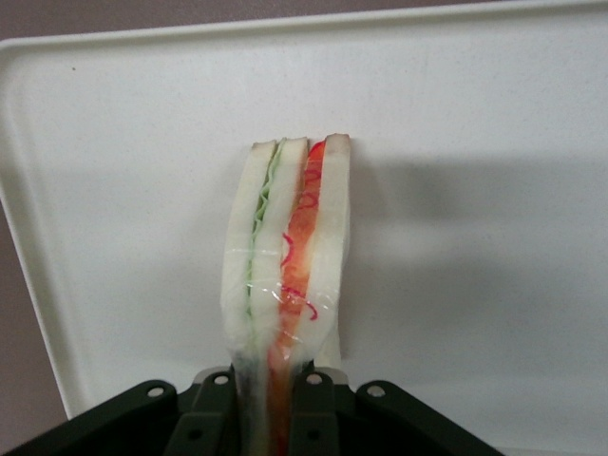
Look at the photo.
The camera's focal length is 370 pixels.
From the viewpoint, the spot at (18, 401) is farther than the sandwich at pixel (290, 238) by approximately 12.7 cm.
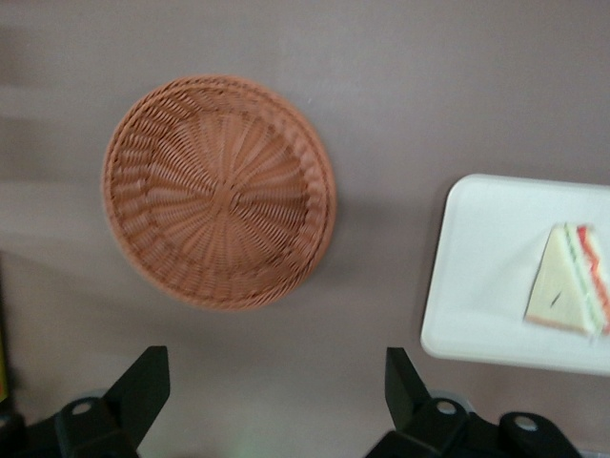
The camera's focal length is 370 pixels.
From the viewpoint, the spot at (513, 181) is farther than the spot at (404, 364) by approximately 34.8 cm.
